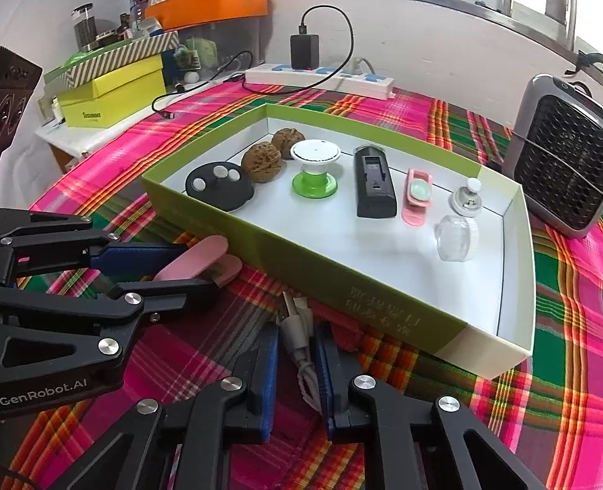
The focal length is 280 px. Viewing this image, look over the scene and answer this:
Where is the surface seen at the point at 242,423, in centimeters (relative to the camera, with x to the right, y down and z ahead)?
(-1.6, 4.8, 6.2)

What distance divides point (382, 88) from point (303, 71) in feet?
0.444

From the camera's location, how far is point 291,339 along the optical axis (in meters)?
0.109

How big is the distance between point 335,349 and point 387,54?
1.870 ft

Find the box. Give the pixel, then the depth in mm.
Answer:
[340, 292], 121 mm

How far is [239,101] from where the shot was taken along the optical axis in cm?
35.5

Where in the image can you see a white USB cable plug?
[296,324]

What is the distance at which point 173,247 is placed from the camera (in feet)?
0.455

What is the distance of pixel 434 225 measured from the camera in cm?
17.5

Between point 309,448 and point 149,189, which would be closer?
point 309,448

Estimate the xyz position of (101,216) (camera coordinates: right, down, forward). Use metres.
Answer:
(-0.172, -0.027, 0.191)

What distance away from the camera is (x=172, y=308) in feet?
0.339

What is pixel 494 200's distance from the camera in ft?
0.590

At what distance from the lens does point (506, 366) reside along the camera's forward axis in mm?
89

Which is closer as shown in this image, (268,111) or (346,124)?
(346,124)

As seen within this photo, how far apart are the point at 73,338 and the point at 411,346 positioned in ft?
0.459

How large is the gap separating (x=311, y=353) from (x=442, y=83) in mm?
548

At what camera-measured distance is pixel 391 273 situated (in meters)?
0.150

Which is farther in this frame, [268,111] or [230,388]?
[268,111]
